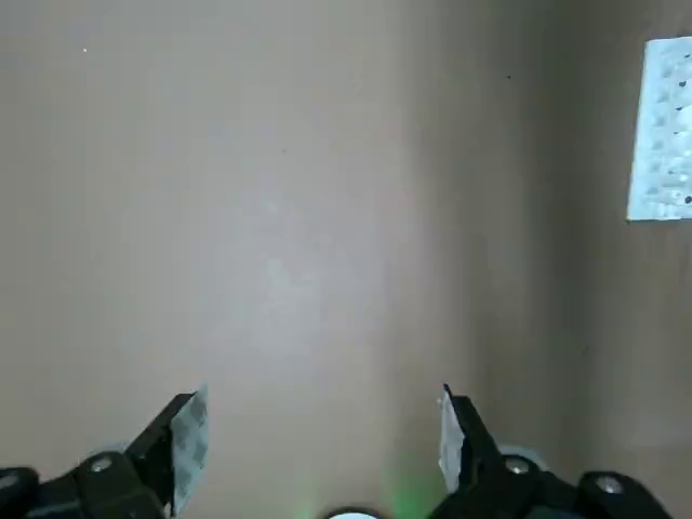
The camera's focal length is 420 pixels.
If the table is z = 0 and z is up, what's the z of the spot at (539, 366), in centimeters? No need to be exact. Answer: 0 cm.
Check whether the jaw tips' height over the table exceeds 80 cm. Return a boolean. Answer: False.
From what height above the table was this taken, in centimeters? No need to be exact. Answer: 57 cm.
